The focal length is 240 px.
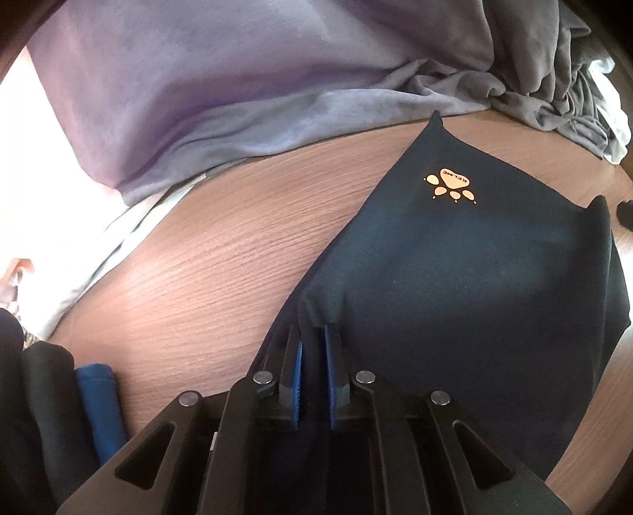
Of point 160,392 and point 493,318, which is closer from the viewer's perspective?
point 493,318

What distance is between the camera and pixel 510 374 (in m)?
0.091

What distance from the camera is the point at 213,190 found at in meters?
0.227

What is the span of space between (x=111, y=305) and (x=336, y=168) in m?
0.267

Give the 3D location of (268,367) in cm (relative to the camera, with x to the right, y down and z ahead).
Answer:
(-1.7, 3.7, 8.5)

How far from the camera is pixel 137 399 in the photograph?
0.432 feet

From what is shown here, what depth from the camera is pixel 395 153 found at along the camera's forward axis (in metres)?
0.193

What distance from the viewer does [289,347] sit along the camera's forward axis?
9.7 centimetres

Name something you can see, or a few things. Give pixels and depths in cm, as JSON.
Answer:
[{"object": "lilac cloth", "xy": [166, 87], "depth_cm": 11.7}, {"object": "pants", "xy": [467, 285], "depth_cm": 11.6}, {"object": "table", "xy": [222, 253], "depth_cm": 17.9}]

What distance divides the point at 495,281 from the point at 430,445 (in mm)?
106

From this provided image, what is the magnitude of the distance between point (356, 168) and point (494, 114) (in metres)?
0.240

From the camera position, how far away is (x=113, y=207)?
0.209m

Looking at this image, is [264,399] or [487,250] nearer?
[264,399]

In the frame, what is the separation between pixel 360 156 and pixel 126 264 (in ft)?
0.894

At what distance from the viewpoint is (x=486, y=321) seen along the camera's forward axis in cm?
10.6

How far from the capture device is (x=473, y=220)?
5.26 inches

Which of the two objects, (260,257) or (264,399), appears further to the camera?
(260,257)

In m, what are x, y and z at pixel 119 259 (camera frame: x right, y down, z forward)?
(-0.228, -0.012, 0.217)
